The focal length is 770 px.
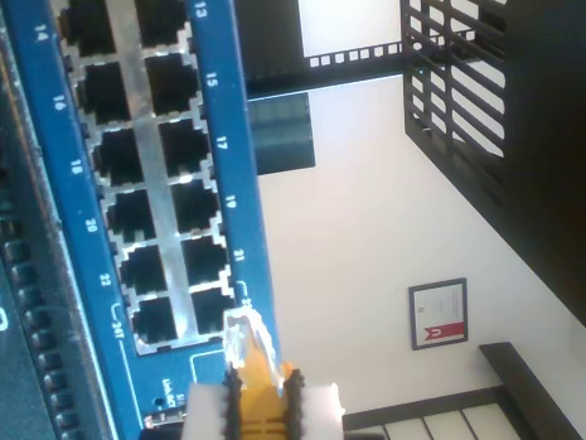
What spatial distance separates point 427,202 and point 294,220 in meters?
0.726

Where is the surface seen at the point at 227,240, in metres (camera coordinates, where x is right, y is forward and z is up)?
(-0.015, 0.176, -0.005)

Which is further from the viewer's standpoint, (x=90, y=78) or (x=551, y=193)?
(x=551, y=193)

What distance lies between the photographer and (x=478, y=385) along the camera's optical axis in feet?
15.918

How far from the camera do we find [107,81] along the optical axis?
0.156 metres

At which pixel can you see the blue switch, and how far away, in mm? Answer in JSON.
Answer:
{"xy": [143, 162], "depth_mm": 164}

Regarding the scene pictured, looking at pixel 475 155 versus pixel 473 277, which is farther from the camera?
pixel 473 277

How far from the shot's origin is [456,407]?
437.6 cm

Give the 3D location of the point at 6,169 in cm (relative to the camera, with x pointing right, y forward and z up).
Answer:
(-5.6, 14.9, 1.0)

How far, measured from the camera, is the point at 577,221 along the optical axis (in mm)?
358

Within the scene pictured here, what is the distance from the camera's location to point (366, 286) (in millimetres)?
4229

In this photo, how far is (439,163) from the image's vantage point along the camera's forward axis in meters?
0.568

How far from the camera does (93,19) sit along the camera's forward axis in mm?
151

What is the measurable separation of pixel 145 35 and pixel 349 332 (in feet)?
14.010

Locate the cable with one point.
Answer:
(260, 419)

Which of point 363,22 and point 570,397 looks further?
point 570,397

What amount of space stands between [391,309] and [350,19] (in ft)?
6.166

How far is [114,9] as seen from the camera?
0.149 metres

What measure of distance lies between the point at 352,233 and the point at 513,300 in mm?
1221
